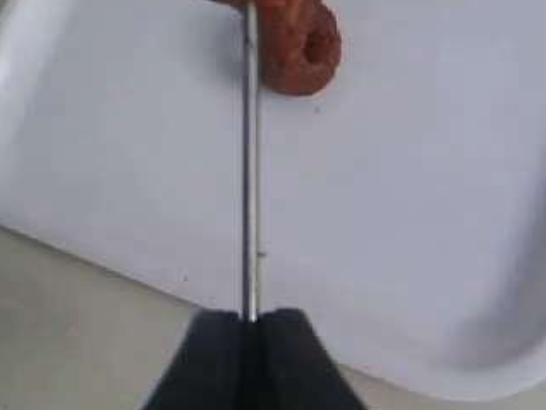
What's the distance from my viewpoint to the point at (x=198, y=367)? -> 3.9 inches
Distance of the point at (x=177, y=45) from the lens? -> 9.9 inches
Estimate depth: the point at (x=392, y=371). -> 8.0 inches
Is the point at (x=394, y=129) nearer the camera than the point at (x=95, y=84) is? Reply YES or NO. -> YES
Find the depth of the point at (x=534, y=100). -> 8.4 inches
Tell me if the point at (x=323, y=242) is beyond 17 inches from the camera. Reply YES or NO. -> NO
